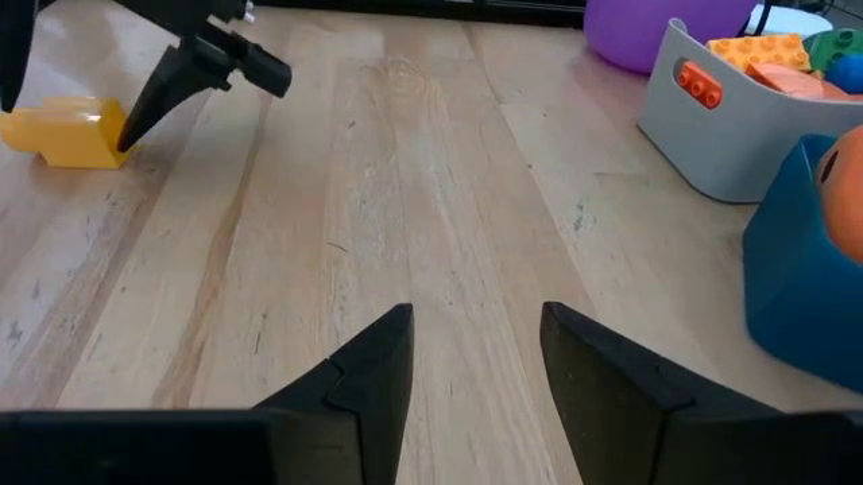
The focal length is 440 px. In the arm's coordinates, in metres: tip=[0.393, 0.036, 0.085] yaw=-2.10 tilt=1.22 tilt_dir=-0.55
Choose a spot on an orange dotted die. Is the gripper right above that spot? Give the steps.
Orange dotted die: pixel (696, 81)
Going straight down, the gripper lands at: (445, 462)
Offset right in the image ≈ 0.175 m
Offset up in the image ≈ 0.234 m
Image right, in the arm's axes = (cos(yaw), sin(yaw)) = (cos(-2.10), sin(-2.10)) = (-0.505, -0.863)
Image up, in the arm's axes = (-sin(yaw), cos(yaw)) = (0.863, -0.505)
Move = offset right × image right + offset up × image up = 0.175 × (-0.505, -0.863) + 0.234 × (0.863, -0.505) = (0.114, -0.269) m
Goal = tip + move = (0.393, 0.036) + (0.114, -0.269) = (0.507, -0.233) m
Distance to move = √(0.114² + (-0.269)²) = 0.292 m
Lined up (within 0.02 m)? 0.292 ≥ 0.02, so no
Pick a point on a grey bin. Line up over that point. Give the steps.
Grey bin: pixel (726, 143)
Going straight down, the gripper lands at: (445, 462)
Offset right in the image ≈ 0.184 m
Offset up in the image ≈ 0.189 m
Image right, in the arm's axes = (cos(yaw), sin(yaw)) = (cos(-2.10), sin(-2.10)) = (-0.505, -0.863)
Image up, in the arm's axes = (-sin(yaw), cos(yaw)) = (0.863, -0.505)
Move = offset right × image right + offset up × image up = 0.184 × (-0.505, -0.863) + 0.189 × (0.863, -0.505) = (0.070, -0.254) m
Goal = tip + move = (0.393, 0.036) + (0.070, -0.254) = (0.463, -0.218) m
Distance to move = √(0.070² + (-0.254)²) = 0.263 m
Lined up already (within 0.02 m)? 0.263 ≥ 0.02, so no
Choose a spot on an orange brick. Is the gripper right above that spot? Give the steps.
Orange brick: pixel (777, 49)
Going straight down, the gripper lands at: (445, 462)
Offset right in the image ≈ 0.237 m
Offset up in the image ≈ 0.259 m
Image right, in the arm's axes = (cos(yaw), sin(yaw)) = (cos(-2.10), sin(-2.10)) = (-0.505, -0.863)
Image up, in the arm's axes = (-sin(yaw), cos(yaw)) = (0.863, -0.505)
Move = offset right × image right + offset up × image up = 0.237 × (-0.505, -0.863) + 0.259 × (0.863, -0.505) = (0.104, -0.335) m
Goal = tip + move = (0.393, 0.036) + (0.104, -0.335) = (0.497, -0.299) m
Distance to move = √(0.104² + (-0.335)²) = 0.351 m
Lined up (within 0.02 m)? 0.351 ≥ 0.02, so no
